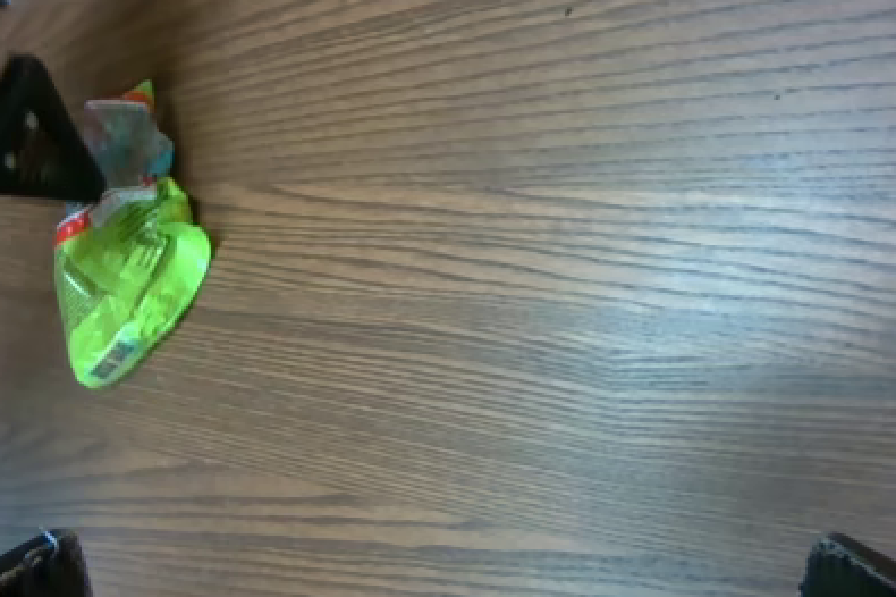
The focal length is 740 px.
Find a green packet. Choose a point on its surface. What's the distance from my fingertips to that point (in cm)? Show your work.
Where the fingertips would meet: at (438, 570), depth ≈ 9.5 cm
Green packet: at (132, 246), depth ≈ 40.3 cm
Ahead = object depth - fingertip depth = 40.3 - 9.5 = 30.8 cm
Right of the fingertips ≈ -16.9 cm
Down from the fingertips ≈ -6.5 cm
Total distance = sqrt(ahead^2 + right^2 + down^2) = sqrt(30.8^2 + (-16.9)^2 + (-6.5)^2) = 35.7 cm
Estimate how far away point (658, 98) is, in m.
0.335
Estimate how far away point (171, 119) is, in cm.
45.2
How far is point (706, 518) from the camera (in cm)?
32.2
